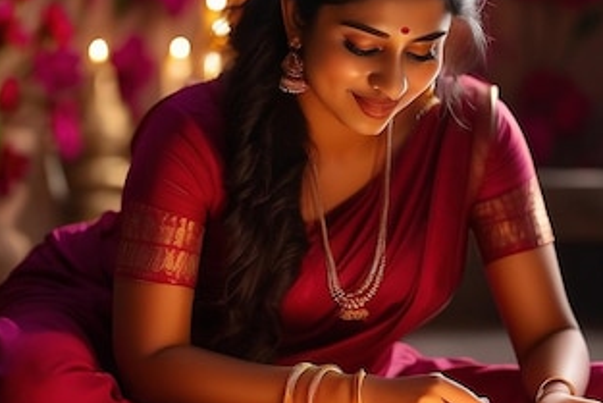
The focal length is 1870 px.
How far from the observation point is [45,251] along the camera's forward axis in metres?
3.09

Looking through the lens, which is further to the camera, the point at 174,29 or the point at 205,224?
the point at 174,29

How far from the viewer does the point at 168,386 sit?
2.60m

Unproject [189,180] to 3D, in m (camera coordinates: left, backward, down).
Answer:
(0.16, -2.67, -0.03)

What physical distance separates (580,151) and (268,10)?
4.03 m

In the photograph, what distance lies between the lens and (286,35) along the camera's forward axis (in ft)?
8.92

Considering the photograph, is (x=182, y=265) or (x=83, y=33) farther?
(x=83, y=33)

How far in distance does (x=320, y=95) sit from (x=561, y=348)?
0.52 m

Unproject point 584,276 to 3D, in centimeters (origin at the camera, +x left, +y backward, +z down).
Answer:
(-98, -647, 26)

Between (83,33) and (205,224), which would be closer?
(205,224)

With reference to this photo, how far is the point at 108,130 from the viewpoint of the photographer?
5.59 m

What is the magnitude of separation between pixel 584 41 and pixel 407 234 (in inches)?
152

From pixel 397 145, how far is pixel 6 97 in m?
2.53

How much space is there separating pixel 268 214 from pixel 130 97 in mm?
3007

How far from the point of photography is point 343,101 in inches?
101

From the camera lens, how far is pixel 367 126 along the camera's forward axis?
256 centimetres

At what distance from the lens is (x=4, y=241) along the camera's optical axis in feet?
17.0

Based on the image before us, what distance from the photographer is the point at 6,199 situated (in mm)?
5242

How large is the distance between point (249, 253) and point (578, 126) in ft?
12.8

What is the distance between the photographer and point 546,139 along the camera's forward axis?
637 cm

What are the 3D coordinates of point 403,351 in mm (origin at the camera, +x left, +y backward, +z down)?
(-168, -3075, 247)
